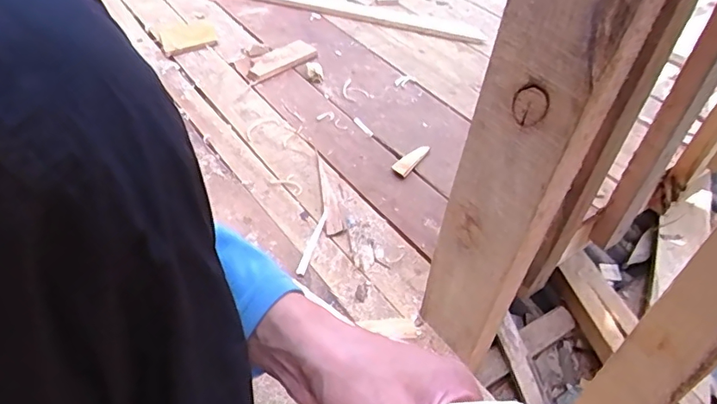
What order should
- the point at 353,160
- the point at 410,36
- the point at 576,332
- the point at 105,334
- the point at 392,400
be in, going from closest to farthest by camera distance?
the point at 105,334 < the point at 392,400 < the point at 353,160 < the point at 576,332 < the point at 410,36

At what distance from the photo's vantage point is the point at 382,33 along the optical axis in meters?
1.307

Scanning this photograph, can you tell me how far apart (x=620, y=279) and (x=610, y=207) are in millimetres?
472

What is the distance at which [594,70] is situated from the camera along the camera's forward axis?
0.350 metres

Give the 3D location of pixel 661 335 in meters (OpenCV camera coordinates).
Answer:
(0.223, 0.098, 0.379)

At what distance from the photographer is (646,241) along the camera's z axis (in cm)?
127.2

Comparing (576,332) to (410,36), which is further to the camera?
(410,36)

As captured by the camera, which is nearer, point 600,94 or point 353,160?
point 600,94

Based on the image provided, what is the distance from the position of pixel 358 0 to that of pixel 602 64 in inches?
48.70

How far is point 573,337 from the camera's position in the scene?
106.8cm

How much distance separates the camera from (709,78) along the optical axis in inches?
24.83

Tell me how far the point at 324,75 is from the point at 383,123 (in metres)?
0.193

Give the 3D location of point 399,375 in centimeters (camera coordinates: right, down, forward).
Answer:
(2.2, 9.1, 27.1)

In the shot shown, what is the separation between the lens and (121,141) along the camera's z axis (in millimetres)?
156

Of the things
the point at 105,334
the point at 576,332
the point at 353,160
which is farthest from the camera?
the point at 576,332

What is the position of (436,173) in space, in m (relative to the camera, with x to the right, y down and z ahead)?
(0.135, -0.050, 0.894)

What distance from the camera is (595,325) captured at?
1.018m

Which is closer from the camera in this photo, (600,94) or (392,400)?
(392,400)

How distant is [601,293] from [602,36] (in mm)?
864

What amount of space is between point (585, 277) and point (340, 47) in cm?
74.1

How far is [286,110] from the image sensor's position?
1.003m

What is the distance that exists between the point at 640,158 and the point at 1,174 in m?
0.824

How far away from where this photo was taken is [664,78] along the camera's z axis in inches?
47.41
